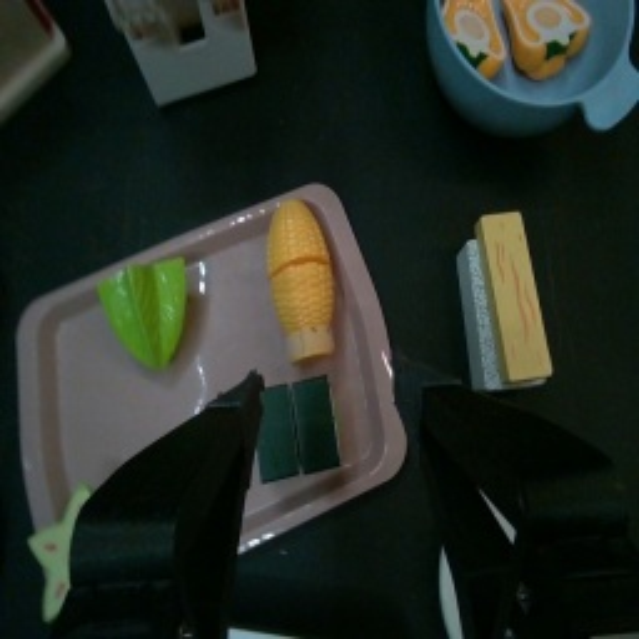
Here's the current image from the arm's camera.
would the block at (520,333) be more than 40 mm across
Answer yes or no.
No.
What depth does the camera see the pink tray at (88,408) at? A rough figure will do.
Approx. 246 mm.
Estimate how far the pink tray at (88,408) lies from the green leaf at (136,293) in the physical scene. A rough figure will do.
Approx. 69 mm.
